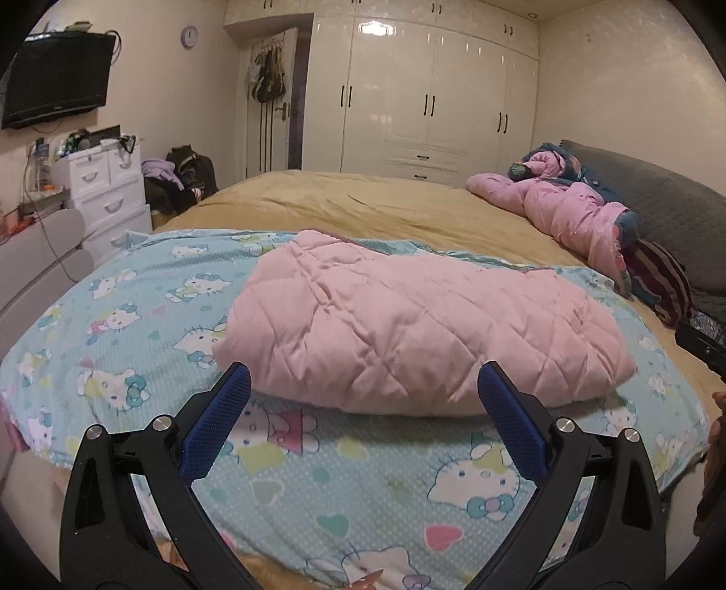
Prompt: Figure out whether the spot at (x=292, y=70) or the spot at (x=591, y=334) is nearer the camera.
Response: the spot at (x=591, y=334)

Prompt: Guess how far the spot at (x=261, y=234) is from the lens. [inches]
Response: 26 in

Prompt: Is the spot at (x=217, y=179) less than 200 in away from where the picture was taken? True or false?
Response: true

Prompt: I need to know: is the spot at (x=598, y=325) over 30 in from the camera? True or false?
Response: false

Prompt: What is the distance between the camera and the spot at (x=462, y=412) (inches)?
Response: 10 in

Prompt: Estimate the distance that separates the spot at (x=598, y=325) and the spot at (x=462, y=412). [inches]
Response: 11 in

